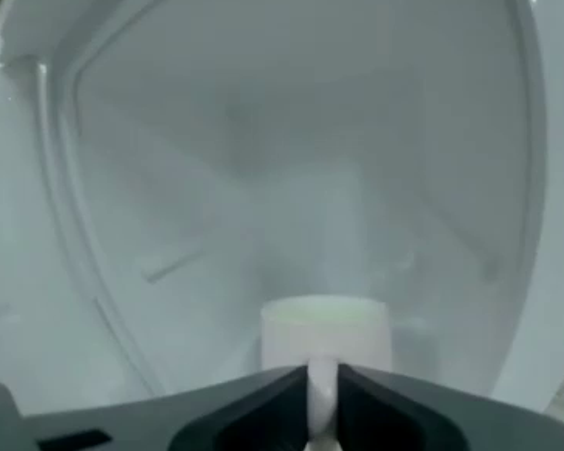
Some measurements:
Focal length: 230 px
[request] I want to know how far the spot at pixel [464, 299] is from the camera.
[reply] 16.8 cm
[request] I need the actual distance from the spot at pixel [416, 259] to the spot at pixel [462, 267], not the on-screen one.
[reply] 4.9 cm
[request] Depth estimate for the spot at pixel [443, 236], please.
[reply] 16.6 cm
